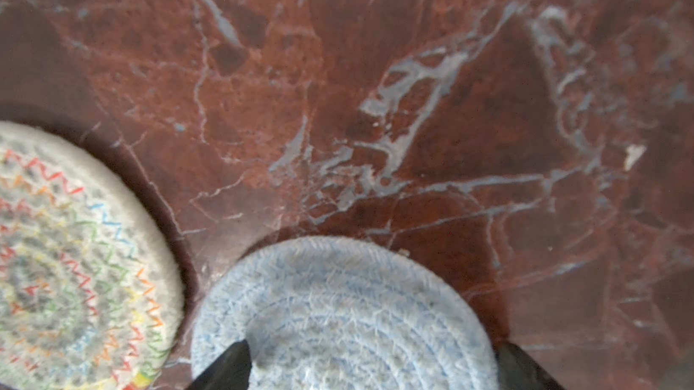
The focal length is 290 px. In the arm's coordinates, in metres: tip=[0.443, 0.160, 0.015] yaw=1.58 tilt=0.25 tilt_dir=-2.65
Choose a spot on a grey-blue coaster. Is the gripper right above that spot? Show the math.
Grey-blue coaster: pixel (347, 333)
Going straight down, the gripper lands at: (371, 355)
Error right in the picture: about -0.008 m
Error up in the picture: about 0.008 m
Picture right, in the arm's axes = (cos(yaw), sin(yaw)) = (cos(1.58), sin(1.58)) = (-0.009, 1.000)
Picture up, in the arm's axes = (-sin(yaw), cos(yaw)) = (-1.000, -0.009)
Move = error right * picture right + error up * picture up = -0.008 * (-0.009, 1.000) + 0.008 * (-1.000, -0.009) = (-0.008, -0.008) m
New position = tip + move = (0.443, 0.160) + (-0.008, -0.008) = (0.435, 0.152) m
Length of the move = sqrt((-0.008)^2 + (-0.008)^2) = 0.011 m
Lined up (within 0.02 m)? 0.011 < 0.02, so yes
